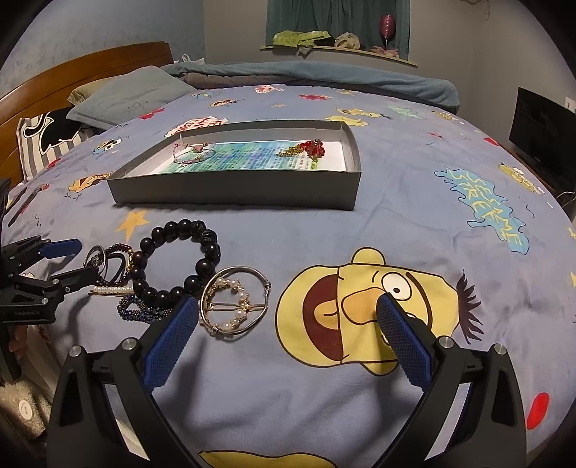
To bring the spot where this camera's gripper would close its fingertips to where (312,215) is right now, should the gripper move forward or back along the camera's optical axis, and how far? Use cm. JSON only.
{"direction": "forward", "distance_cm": 4.7}

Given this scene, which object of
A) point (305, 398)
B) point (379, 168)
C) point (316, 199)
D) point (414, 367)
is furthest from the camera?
point (379, 168)

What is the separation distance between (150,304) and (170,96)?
45.84 inches

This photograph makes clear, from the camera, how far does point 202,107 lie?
2.177ft

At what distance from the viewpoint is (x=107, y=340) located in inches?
4.60

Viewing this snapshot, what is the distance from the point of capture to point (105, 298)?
0.15 m

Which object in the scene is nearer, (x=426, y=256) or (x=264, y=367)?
(x=264, y=367)

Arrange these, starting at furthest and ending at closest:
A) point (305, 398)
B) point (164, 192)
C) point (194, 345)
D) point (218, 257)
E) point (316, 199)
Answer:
point (164, 192) > point (316, 199) > point (218, 257) > point (194, 345) > point (305, 398)

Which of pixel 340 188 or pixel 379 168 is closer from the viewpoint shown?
pixel 340 188

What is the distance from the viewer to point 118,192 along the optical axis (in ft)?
0.70

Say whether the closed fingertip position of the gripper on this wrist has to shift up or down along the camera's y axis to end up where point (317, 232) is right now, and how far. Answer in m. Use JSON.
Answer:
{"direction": "up", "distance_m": 0.040}

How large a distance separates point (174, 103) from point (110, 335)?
1.00 metres

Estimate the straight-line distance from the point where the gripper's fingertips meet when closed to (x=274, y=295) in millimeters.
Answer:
11

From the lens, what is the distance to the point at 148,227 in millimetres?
192

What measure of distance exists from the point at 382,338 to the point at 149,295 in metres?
0.16

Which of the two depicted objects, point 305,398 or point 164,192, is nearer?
point 305,398

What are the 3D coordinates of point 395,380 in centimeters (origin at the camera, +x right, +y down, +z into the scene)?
(6.0, 7.9, 9.1)

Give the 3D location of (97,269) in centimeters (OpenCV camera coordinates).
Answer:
(-19.1, 3.4, 16.4)

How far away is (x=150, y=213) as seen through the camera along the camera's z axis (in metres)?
0.21

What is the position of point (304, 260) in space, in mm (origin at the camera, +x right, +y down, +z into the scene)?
(13, 16, 151)

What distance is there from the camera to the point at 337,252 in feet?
0.50

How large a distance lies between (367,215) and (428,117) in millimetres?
698

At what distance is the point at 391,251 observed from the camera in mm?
146

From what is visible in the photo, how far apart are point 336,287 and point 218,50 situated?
2.73 meters

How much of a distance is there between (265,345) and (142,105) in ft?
3.48

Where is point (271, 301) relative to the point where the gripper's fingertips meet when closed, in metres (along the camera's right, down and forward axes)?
(-0.010, 0.004, 0.005)

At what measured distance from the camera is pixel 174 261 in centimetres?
16.4
